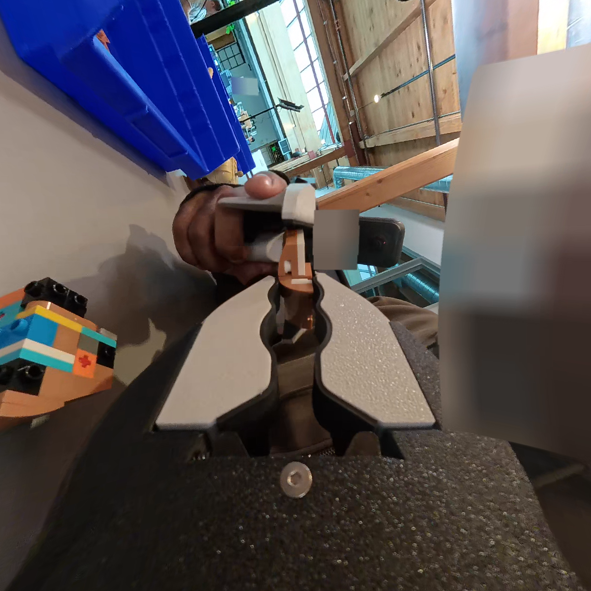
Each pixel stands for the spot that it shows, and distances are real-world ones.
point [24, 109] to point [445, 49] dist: 4.26 metres
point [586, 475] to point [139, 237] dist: 0.37 metres
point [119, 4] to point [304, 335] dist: 0.32 metres
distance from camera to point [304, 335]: 0.35 metres
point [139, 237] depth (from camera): 0.23 metres
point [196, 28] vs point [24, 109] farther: point [196, 28]
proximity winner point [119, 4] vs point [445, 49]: point [119, 4]
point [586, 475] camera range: 0.17 metres
